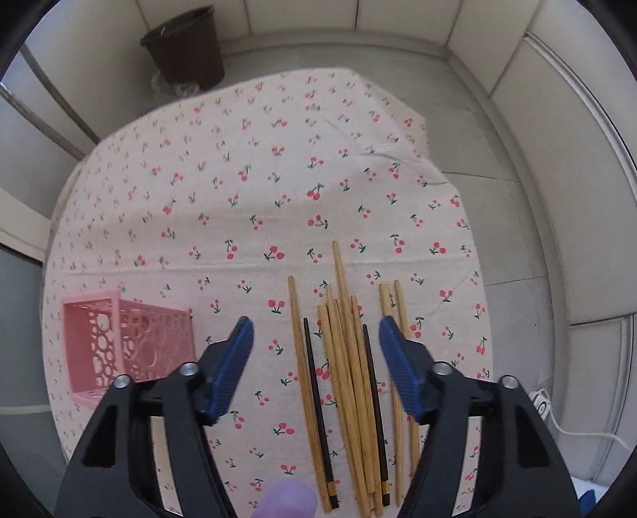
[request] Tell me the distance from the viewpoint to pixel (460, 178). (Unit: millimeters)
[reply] ~540 mm
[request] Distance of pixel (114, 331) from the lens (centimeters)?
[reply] ~9.8 cm
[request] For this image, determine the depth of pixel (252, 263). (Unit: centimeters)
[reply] ~20.9 cm
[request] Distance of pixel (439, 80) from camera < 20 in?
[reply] No
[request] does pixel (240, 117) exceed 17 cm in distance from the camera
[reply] Yes
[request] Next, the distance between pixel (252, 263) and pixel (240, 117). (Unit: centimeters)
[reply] ~18.4 cm
